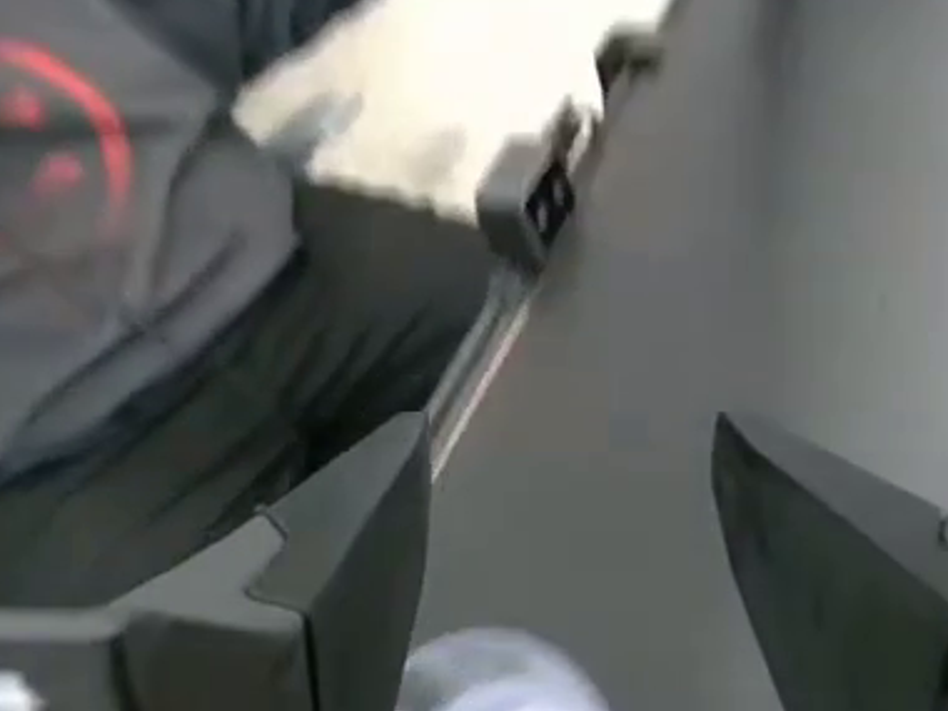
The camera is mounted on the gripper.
Lining up with the cup at pixel <502, 697> — what's the left/right and up/down move for the gripper (metres)? Just the number. Count right and up as positive.
(-0.006, -0.177)
How far should I advance the hand so its fingertips are level with the cup at pixel <502, 697> (metres)? Just the number.
0.125
